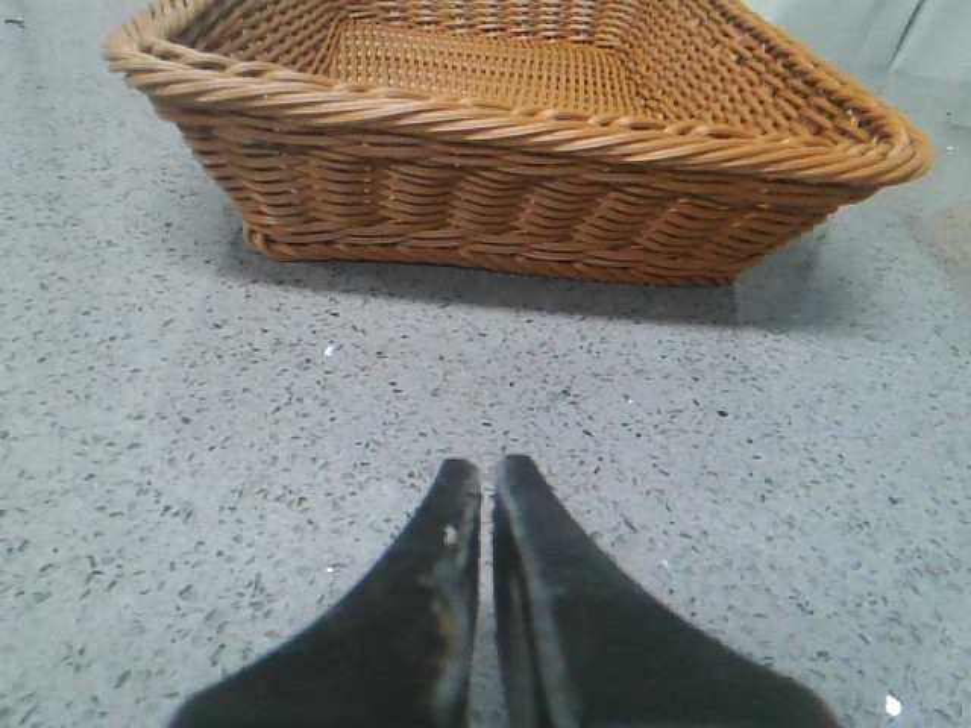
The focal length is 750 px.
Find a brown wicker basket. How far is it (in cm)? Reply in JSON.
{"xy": [612, 140], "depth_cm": 19.5}
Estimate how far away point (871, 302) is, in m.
0.28
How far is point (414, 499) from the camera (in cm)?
17.4
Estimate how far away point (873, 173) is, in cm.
20.5
